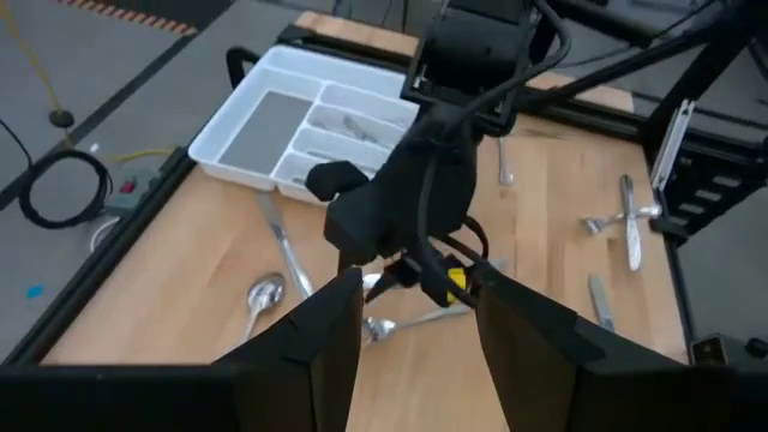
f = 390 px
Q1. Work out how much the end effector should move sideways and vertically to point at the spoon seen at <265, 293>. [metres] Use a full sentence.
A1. For the TCP to aim directly at the spoon seen at <265, 293>, the required in-plane correction is 0.158 m left and 0.188 m down.

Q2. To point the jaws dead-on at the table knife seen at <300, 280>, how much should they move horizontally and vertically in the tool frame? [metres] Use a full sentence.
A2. The sideways and vertical offset from the gripper's axis to the table knife seen at <300, 280> is 0.120 m left and 0.182 m down.

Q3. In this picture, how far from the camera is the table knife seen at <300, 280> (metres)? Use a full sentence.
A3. The depth of the table knife seen at <300, 280> is 0.487 m.

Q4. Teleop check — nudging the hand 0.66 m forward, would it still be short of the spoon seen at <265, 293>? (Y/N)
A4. N

